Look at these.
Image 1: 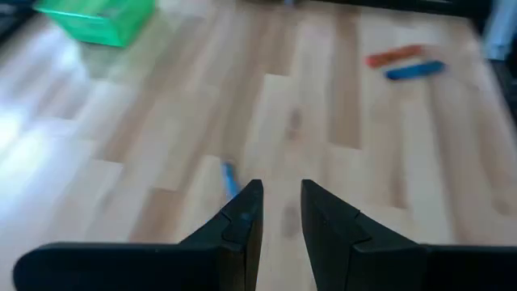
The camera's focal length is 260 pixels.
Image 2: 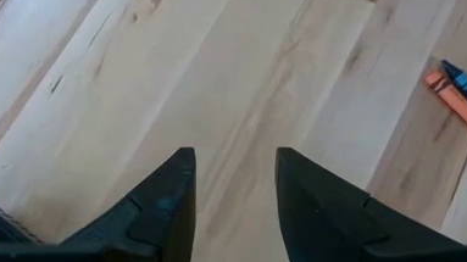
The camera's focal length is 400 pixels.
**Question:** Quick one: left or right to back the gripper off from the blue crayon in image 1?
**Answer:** left

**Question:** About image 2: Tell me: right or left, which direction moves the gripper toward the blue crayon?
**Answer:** right

